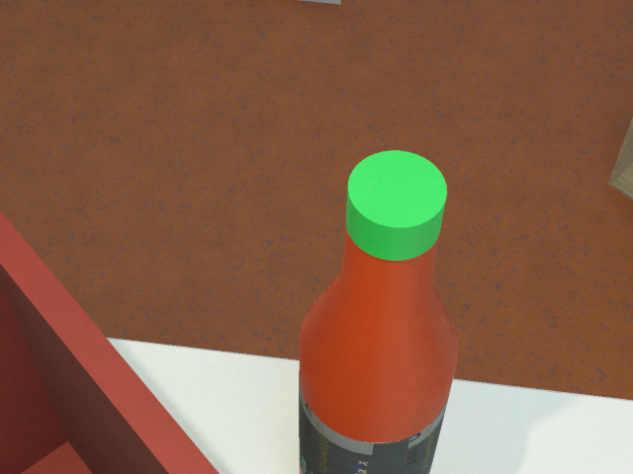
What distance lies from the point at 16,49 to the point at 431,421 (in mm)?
1722

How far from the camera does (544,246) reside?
169.4cm

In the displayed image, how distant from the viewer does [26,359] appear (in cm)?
44.0

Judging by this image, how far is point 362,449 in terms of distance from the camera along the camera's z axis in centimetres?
39.6

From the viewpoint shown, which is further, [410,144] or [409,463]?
[410,144]

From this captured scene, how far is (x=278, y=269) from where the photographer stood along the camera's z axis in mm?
1661

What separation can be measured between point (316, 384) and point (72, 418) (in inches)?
4.96

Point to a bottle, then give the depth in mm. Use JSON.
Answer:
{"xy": [380, 331], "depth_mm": 349}

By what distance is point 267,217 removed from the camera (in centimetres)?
172.1

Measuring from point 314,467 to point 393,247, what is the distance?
156mm

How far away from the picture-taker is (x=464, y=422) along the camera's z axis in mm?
522

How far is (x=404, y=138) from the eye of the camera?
1.828 meters

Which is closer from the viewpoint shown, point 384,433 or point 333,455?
point 384,433

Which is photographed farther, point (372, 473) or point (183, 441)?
point (372, 473)

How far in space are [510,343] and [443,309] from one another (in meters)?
1.246

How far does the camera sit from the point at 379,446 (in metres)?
0.392

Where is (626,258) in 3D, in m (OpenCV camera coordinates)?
(0.503, 0.035, 1.682)

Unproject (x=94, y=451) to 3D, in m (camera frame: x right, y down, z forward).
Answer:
(-0.096, 0.093, 0.446)
